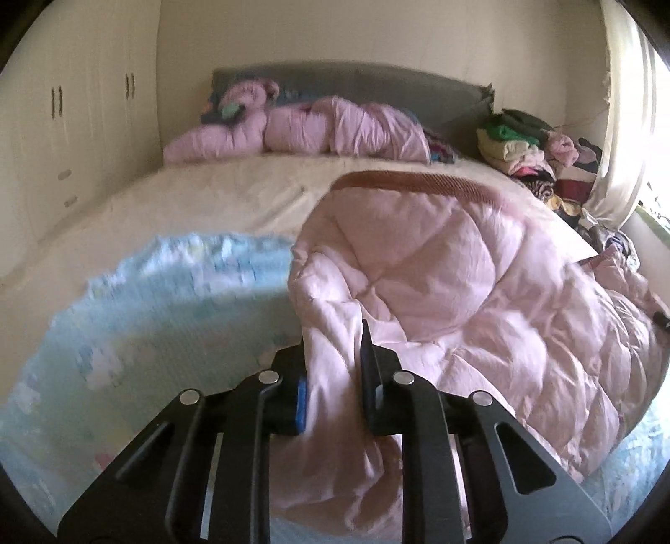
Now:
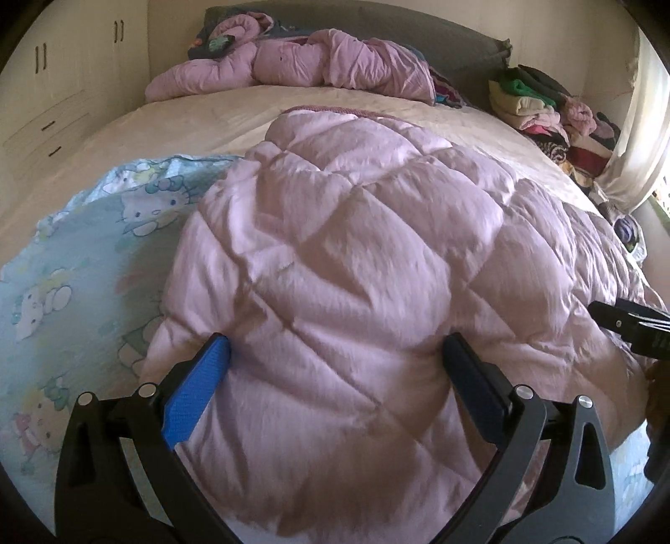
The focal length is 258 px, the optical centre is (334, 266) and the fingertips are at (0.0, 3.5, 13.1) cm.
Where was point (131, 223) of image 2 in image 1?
[204, 294]
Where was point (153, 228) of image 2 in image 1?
[232, 301]
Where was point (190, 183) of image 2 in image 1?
[255, 264]
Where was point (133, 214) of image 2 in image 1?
[203, 287]
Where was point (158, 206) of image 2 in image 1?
[227, 282]
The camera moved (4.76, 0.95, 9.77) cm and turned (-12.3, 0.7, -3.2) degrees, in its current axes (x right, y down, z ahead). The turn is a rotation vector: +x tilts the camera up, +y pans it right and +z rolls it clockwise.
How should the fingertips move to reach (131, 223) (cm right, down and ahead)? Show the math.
Same point in image 1: (204, 294)
Lens distortion: too large to triangulate
Estimated depth: about 21.8 cm
Right of the camera: about -22.5 cm
Down from the camera: about -4.8 cm
Offset = (right, down, depth) - fingertips = (-22.5, -4.8, 21.8) - (0.0, 3.5, 13.1) = (-22.5, -8.3, 8.7) cm
Would closing now pinch that exact spot? no
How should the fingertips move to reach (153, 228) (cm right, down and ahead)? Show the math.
Same point in image 1: (232, 301)
Lens distortion: too large to triangulate
Estimated depth: about 21.7 cm
Right of the camera: about -18.7 cm
Down from the camera: about -4.0 cm
Offset = (right, down, depth) - fingertips = (-18.7, -4.0, 21.7) - (0.0, 3.5, 13.1) = (-18.7, -7.5, 8.6) cm
Would closing now pinch that exact spot? no
